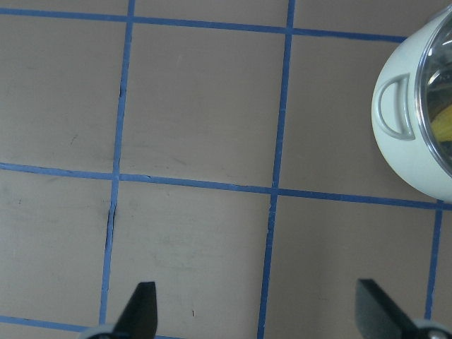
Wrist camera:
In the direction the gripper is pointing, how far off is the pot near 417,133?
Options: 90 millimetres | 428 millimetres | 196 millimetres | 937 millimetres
196 millimetres

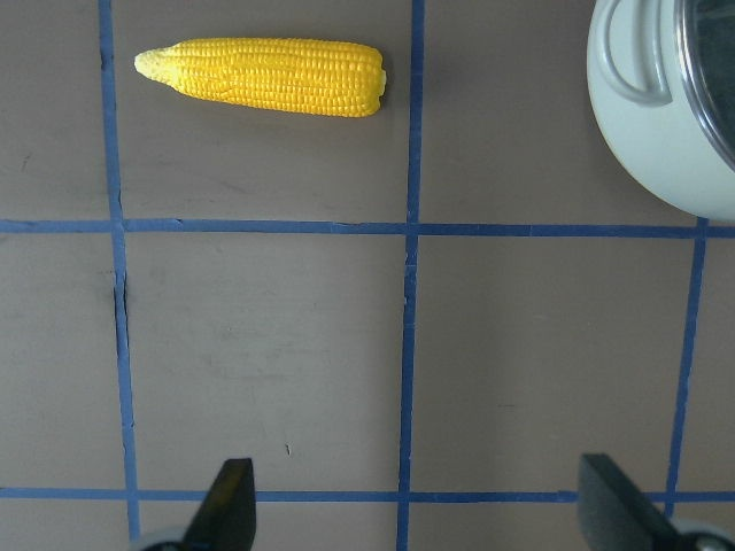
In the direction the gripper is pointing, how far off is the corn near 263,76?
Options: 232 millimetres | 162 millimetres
232 millimetres

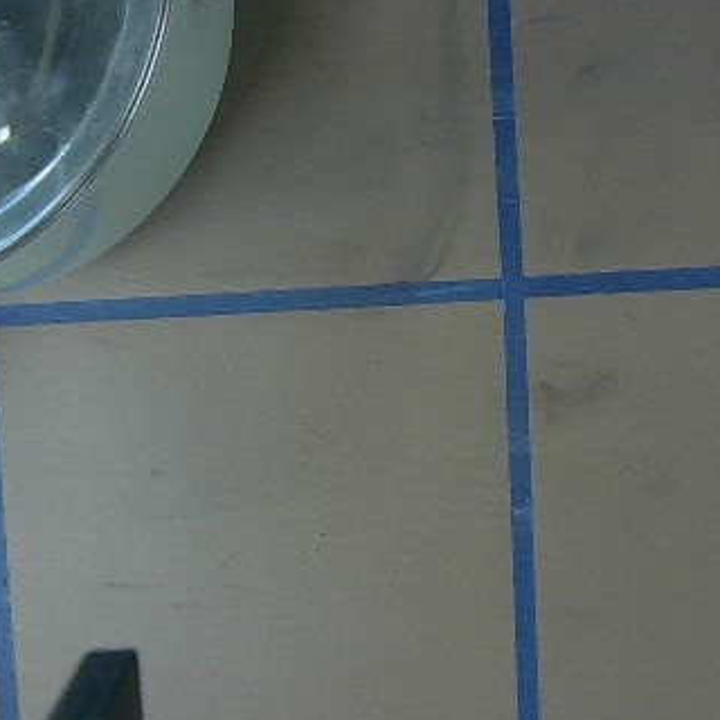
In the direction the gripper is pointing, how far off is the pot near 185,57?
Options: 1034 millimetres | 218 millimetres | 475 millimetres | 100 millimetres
218 millimetres

